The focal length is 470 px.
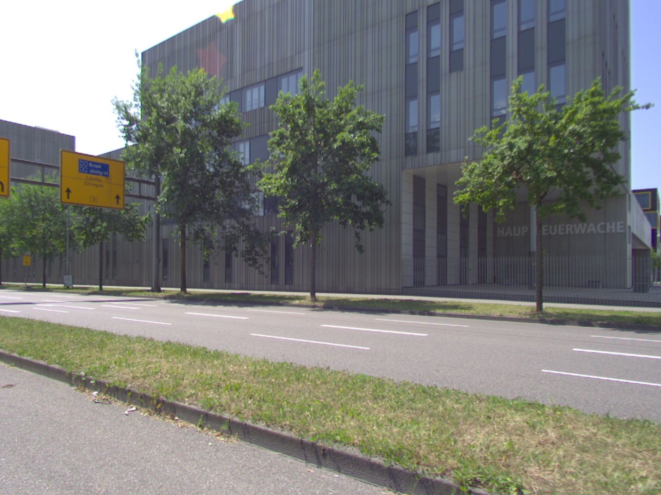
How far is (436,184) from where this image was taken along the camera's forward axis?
105ft

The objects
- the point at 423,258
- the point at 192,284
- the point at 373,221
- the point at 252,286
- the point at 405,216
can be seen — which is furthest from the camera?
the point at 192,284

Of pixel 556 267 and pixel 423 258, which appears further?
pixel 556 267

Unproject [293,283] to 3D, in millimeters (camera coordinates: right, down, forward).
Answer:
(-2583, 2381, 31971)

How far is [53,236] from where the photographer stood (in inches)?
1487

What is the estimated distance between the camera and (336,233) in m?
30.3

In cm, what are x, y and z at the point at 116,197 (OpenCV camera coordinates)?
(-1316, -301, 2775)

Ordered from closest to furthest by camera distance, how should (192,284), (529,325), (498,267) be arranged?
(529,325), (192,284), (498,267)

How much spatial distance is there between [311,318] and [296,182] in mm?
8704

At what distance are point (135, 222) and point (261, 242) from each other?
50.2 feet

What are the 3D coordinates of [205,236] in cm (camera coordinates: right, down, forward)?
(-841, -73, 3087)

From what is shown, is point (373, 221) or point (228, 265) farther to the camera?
point (228, 265)

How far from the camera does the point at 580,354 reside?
28.4 feet

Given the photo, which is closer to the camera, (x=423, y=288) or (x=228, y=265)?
(x=423, y=288)

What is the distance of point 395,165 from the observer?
2811 centimetres

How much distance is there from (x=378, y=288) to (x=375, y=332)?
55.0 feet

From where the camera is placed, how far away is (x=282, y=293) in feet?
106

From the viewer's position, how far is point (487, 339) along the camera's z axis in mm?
10971

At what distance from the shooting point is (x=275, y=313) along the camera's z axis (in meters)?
17.8

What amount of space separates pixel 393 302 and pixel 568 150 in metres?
10.5

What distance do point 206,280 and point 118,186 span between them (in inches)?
457

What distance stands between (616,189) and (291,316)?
11.1 metres

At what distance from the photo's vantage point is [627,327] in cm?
1452
